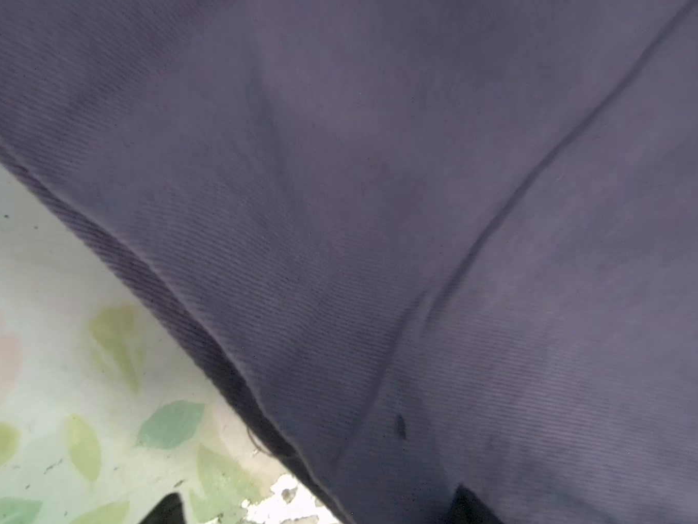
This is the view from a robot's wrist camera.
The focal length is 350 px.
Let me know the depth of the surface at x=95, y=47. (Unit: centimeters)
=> Roughly 9.7 cm.
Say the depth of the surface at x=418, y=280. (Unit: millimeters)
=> Roughly 115 mm.
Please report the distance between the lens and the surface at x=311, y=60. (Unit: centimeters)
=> Roughly 11.8 cm.
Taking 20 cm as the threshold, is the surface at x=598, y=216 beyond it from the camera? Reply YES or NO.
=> NO.
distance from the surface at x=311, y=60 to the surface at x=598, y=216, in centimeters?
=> Roughly 10.8 cm.
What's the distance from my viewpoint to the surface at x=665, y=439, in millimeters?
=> Roughly 120 mm.
